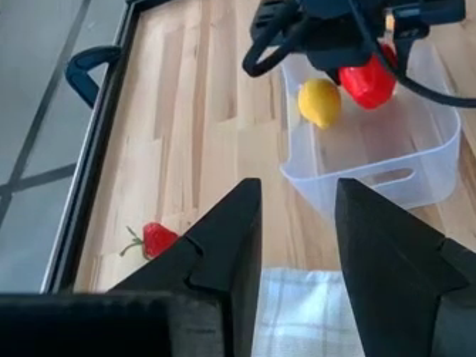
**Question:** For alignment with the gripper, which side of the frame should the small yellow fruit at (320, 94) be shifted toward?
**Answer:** Left.

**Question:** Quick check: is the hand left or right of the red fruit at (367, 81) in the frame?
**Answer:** Left.

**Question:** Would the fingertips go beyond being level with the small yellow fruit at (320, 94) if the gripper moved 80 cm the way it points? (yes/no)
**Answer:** Yes.

